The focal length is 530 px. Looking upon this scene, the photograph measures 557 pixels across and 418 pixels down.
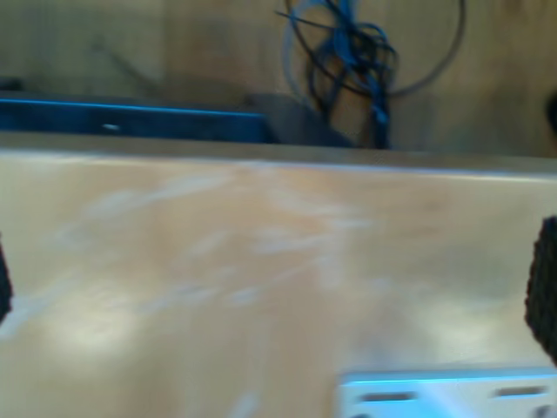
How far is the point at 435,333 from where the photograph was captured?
28.3 cm

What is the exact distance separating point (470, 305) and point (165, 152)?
174 mm

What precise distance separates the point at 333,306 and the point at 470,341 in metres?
0.079

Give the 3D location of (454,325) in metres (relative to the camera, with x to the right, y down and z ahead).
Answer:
(0.090, 0.063, 0.283)

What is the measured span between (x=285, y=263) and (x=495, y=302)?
0.114m

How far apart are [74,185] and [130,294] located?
5.9 centimetres

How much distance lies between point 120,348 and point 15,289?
0.057 m

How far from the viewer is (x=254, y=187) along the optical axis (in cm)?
24.9

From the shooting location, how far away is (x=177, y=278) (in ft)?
0.846

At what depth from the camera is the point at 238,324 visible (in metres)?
0.269

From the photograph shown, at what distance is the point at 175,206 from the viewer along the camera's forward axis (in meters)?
0.247

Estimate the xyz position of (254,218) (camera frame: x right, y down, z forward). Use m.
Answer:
(-0.015, 0.005, 0.253)

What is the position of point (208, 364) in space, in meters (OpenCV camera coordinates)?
(-0.039, 0.081, 0.273)

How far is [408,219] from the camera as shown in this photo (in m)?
0.262

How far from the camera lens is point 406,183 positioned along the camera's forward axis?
0.842 feet

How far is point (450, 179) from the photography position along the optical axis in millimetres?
259

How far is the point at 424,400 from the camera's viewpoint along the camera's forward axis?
29.1cm

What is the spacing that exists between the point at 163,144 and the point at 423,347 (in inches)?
6.77
